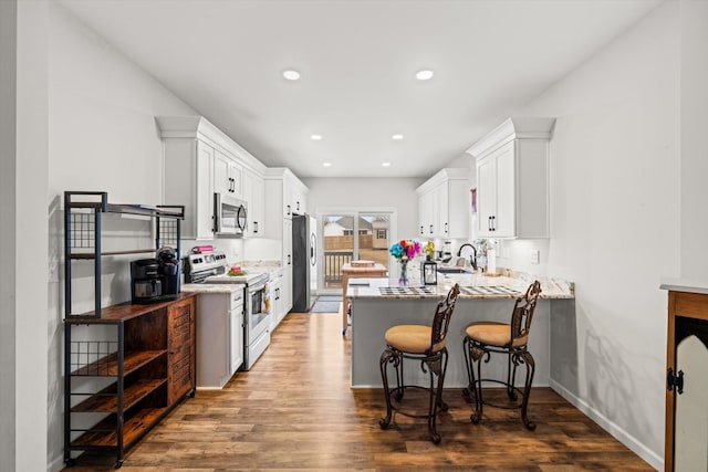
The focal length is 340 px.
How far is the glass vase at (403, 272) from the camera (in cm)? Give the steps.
Edges: (404, 256), (403, 285)
True size ≈ 30.3 cm
Apparent size = √((404 − 403)² + (285 − 256)²) = 29 px
Distance = focal length × true size ÷ apparent size = 340 × 30.3 ÷ 29 = 355.2 cm
